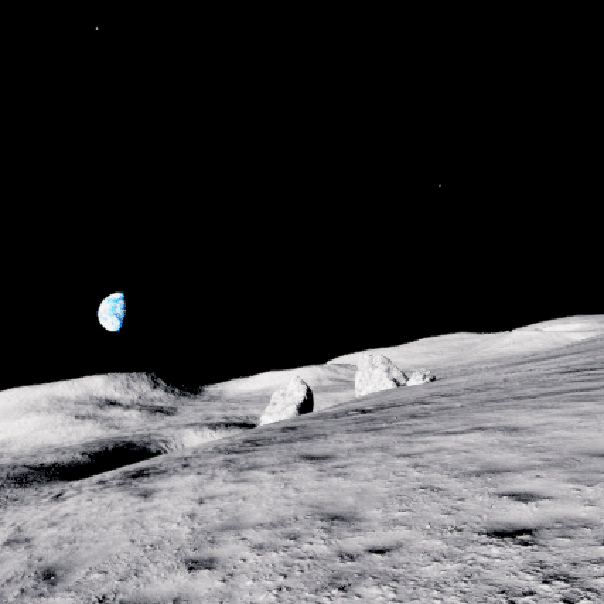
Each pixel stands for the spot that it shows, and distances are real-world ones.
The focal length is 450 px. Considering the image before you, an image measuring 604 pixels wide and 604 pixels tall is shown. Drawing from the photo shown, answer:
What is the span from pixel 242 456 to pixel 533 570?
1004 cm

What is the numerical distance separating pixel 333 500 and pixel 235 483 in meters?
3.24

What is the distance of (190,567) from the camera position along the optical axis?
5244 millimetres

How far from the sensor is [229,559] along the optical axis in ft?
17.4

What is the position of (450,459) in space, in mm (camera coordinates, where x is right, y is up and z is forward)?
(2593, -2827, 7859)

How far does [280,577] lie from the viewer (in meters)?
4.57

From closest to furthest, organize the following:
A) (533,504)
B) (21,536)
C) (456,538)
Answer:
(456,538) < (533,504) < (21,536)

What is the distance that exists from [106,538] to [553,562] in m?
6.69

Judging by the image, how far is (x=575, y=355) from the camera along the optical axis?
88.0ft

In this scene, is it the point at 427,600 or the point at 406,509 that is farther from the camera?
the point at 406,509

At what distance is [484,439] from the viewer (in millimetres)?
8837

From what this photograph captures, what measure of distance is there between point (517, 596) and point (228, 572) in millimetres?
3047

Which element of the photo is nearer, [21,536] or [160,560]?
[160,560]

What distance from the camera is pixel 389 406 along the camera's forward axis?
18.7m

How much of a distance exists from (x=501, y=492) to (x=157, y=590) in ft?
14.5

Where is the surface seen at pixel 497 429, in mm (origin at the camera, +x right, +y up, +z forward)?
(4070, -2756, 9495)

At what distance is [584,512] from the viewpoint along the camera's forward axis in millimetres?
4798

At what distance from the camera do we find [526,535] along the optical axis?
453cm

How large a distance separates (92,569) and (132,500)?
4.30m

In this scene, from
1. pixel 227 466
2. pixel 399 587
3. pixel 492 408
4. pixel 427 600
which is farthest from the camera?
pixel 492 408

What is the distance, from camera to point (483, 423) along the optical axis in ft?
34.1

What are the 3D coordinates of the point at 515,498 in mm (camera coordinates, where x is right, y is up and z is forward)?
(2633, -2482, 5533)

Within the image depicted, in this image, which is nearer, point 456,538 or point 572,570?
point 572,570
